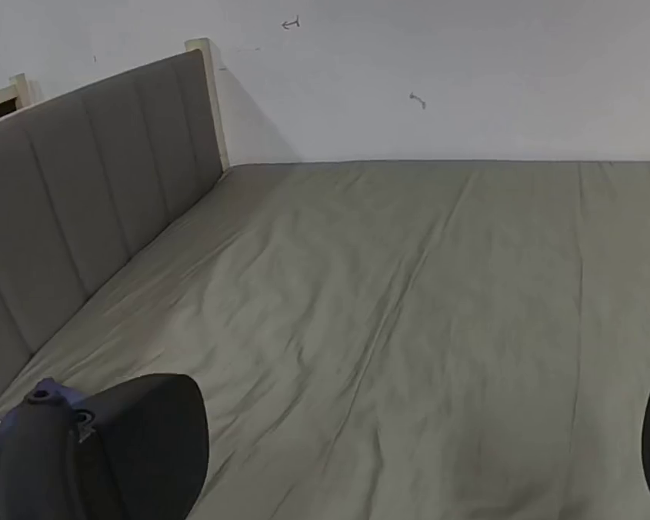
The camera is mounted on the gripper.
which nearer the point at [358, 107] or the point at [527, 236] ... The point at [527, 236]
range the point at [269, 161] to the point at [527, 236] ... 32 in
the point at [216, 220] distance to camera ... 39 in
